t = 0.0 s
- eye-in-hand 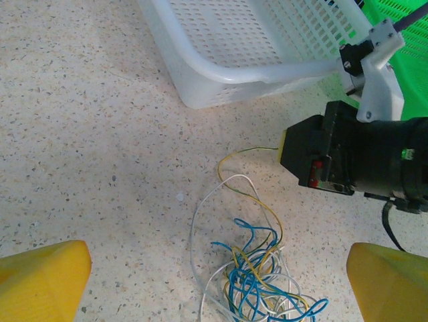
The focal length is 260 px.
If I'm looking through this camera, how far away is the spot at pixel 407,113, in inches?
13.1
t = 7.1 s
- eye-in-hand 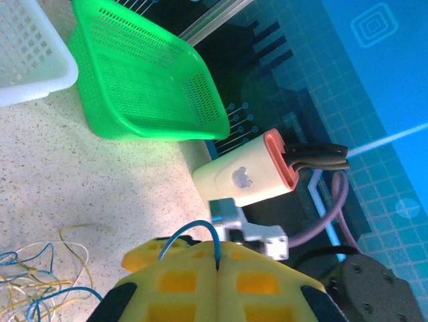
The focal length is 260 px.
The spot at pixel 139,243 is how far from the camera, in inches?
16.8
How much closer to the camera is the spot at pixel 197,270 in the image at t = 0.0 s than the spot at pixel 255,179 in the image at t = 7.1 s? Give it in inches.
12.1
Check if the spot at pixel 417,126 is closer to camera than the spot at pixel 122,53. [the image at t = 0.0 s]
Yes.
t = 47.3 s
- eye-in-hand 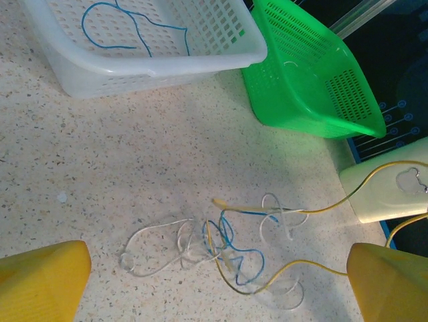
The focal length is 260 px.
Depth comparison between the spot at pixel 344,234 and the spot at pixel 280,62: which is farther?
spot at pixel 344,234
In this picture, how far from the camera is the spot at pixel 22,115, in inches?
9.0
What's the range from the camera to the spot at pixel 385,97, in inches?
25.9
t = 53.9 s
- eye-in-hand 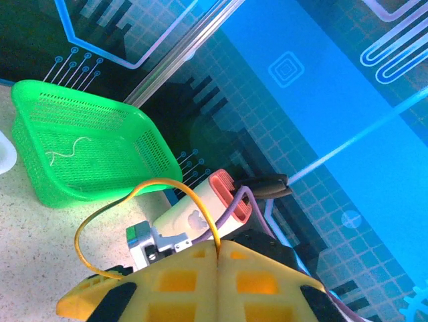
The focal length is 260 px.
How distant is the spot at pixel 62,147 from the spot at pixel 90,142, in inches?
3.2
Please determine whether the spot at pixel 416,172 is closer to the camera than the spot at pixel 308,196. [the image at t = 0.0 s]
Yes.
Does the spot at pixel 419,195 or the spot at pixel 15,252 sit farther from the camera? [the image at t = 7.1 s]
spot at pixel 419,195
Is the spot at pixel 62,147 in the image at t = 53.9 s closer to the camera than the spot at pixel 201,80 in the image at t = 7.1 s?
Yes.
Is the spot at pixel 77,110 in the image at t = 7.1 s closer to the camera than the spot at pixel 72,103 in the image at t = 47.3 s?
No.
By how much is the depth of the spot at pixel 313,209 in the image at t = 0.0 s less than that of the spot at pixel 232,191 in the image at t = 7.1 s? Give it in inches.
10.4
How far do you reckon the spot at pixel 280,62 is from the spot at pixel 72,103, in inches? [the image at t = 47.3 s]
10.7
